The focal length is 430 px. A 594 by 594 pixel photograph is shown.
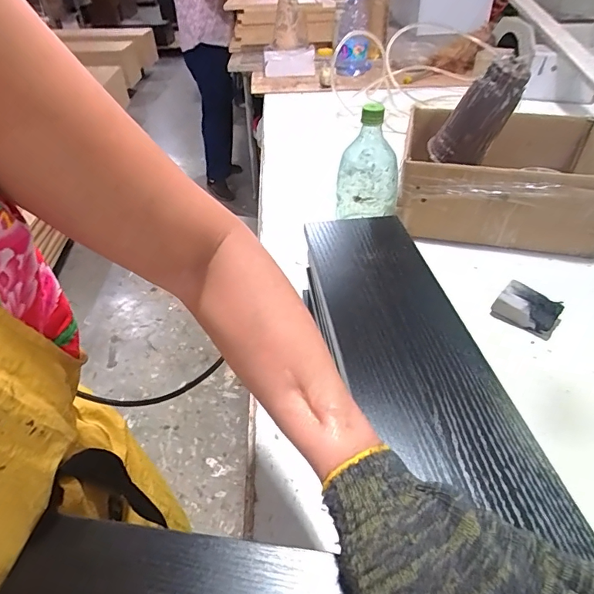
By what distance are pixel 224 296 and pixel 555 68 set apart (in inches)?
54.92

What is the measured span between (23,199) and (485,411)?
331 mm

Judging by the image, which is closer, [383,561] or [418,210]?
[383,561]

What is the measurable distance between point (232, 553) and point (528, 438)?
8.53 inches

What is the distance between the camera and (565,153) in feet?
2.54

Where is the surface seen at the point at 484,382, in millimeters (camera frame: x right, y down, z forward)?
(150, 68, 345)

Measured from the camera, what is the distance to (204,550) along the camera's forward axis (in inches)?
9.53

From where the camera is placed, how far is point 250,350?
0.920 feet

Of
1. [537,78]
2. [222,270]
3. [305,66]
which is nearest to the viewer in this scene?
[222,270]

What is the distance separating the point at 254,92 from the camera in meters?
1.50

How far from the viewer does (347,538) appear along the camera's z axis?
0.22 m

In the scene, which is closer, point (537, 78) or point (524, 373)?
point (524, 373)

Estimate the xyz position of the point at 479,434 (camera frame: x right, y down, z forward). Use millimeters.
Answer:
(132, 99, 311)

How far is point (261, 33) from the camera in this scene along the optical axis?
195.2 centimetres

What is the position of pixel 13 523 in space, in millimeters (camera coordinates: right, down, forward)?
(-153, 123, 234)

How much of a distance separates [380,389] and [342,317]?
0.09 meters

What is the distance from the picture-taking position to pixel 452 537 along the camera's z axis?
207 millimetres

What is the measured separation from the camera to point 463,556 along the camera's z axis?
19.9 centimetres

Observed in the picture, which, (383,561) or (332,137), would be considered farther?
(332,137)

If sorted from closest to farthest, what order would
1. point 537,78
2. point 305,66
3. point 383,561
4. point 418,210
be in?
point 383,561 < point 418,210 < point 537,78 < point 305,66

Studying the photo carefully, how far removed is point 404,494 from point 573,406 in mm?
386

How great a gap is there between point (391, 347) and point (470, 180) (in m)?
0.38

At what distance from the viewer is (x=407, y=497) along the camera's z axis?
22.5 cm
